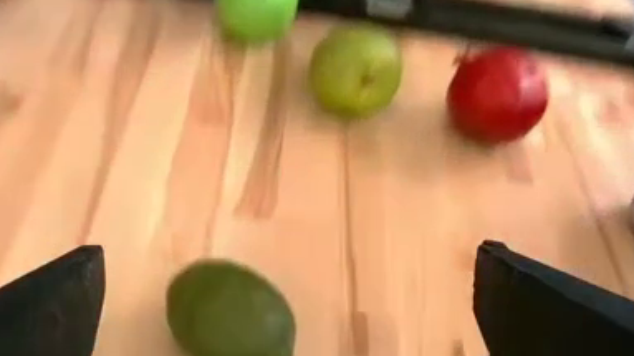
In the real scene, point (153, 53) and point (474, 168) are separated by 31 centimetres, point to point.
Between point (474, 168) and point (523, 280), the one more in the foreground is point (523, 280).
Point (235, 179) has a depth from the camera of 42 centimetres.
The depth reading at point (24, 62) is 46 centimetres.
